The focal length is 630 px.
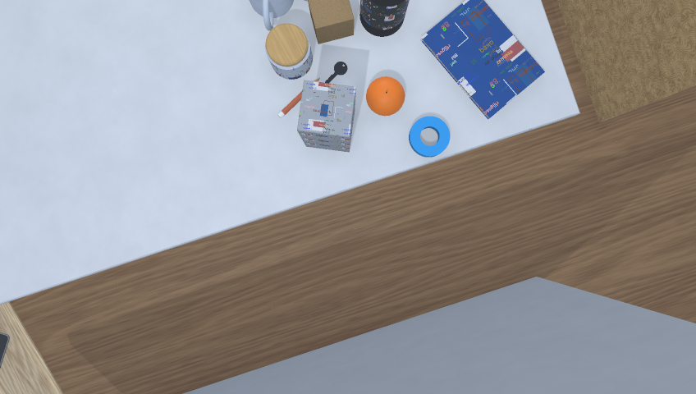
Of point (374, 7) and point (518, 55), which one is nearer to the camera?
point (374, 7)

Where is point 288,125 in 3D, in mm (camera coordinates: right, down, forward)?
(-100, -119, 1062)

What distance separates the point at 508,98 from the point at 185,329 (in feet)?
3.607

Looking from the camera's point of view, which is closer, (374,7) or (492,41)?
(374,7)

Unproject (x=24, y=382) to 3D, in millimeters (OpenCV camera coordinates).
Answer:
(-871, 500, 1699)

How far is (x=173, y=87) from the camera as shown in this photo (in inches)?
41.91

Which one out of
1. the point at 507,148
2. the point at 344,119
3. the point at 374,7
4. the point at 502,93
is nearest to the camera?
the point at 344,119

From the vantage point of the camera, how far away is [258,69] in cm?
106.5

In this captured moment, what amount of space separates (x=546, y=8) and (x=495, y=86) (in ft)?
2.715

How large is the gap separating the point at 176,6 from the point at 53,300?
3.343ft

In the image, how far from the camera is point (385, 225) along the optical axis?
172.1 centimetres

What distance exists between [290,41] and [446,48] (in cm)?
26.7

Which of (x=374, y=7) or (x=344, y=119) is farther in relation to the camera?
(x=374, y=7)

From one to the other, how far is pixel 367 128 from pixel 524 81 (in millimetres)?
271

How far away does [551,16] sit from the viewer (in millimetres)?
1743

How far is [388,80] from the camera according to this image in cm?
101.1

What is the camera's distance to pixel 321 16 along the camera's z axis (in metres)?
0.981

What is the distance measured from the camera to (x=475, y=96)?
1.050m

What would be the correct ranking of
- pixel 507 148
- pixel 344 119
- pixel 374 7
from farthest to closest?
1. pixel 507 148
2. pixel 374 7
3. pixel 344 119

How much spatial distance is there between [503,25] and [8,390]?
1562 mm

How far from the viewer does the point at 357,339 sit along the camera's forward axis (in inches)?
65.31

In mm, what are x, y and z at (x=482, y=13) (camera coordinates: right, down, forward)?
(224, -306, 1055)

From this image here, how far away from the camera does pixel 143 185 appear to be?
1.058 m
